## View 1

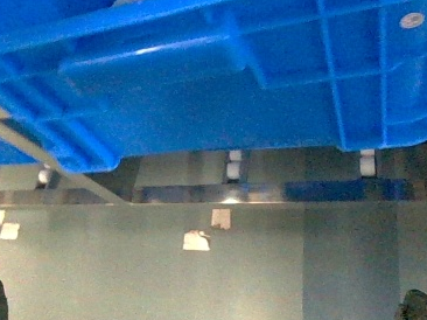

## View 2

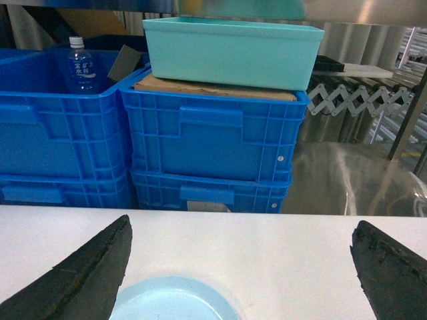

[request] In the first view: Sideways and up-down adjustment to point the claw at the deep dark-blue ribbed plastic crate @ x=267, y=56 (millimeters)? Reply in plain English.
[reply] The planar move that aligns the end effector with the deep dark-blue ribbed plastic crate @ x=267, y=56 is 49 millimeters to the right and 9 millimeters up.
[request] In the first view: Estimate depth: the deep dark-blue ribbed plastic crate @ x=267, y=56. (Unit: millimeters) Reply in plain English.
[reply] The depth at the deep dark-blue ribbed plastic crate @ x=267, y=56 is 255 millimeters.
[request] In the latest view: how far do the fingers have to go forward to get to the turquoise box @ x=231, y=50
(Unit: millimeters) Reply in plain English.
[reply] Looking down the gripper's axis, the fingertips are behind the turquoise box @ x=231, y=50 by 425 millimeters.
